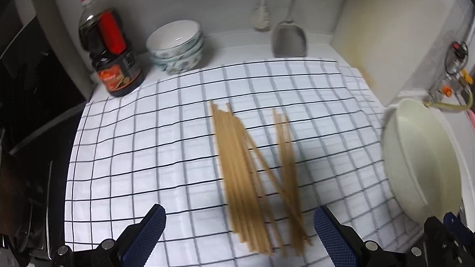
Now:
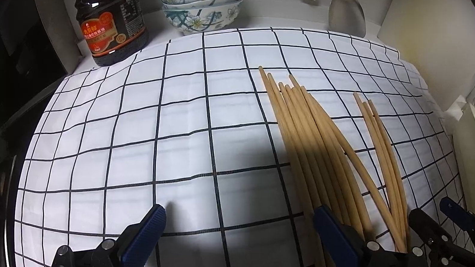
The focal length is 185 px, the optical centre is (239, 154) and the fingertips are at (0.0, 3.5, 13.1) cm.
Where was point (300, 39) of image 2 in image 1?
[242, 72]
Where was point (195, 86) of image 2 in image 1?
[175, 115]
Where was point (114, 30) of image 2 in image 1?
[122, 75]
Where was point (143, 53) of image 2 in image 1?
[142, 90]
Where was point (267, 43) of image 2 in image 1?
[218, 80]
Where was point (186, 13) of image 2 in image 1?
[166, 65]
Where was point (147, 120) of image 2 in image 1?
[151, 137]
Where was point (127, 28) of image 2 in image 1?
[130, 73]
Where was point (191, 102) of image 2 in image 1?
[173, 125]
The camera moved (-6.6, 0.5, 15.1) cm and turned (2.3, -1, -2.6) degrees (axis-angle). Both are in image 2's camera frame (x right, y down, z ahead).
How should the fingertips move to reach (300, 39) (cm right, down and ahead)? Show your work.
In image 1: (242, 72)
Lens distortion: too large to triangulate
Depth: about 21.0 cm
Right of the camera: about 8.4 cm
Down from the camera: about -15.8 cm
Offset = (right, down, depth) - fingertips = (8.4, -15.8, 21.0) - (0.0, 3.5, 13.1) = (8.4, -19.3, 7.9) cm
Is that point where the fingertips would close? no
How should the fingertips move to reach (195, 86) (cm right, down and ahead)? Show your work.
In image 1: (175, 115)
Lens distortion: small
Without the rotation = (175, 115) rotated by (-2.3, 1, 2.6) degrees = (181, 120)
Disparity in y = 120 - 86 = 34 px
Pixels from centre = 120 - 154 = -34 px
Depth = (focal length * move down - pixels from centre * move ahead) / disparity = (185 * 0.5 - (-34) * 15.1) / 34 = (92.5 - (-513.4)) / 34 = 605.9 / 34 = 17.8 cm
Right of the camera: about -4.5 cm
Down from the camera: about -6.9 cm
Offset = (right, down, depth) - fingertips = (-4.5, -6.9, 17.8) - (0.0, 3.5, 13.1) = (-4.5, -10.4, 4.7) cm
Is that point where the fingertips would close? no
